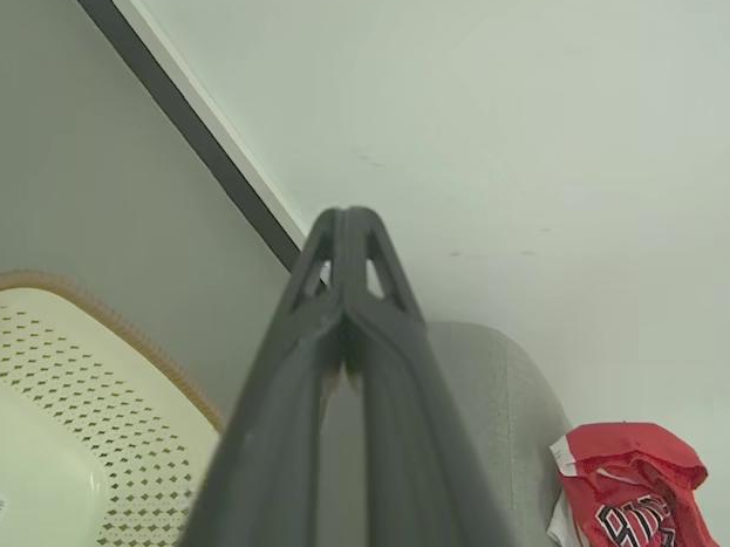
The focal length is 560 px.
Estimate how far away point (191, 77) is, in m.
0.688
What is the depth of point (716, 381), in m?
0.878
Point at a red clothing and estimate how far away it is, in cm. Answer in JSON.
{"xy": [633, 472], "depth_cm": 56.0}
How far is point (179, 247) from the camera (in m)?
0.706
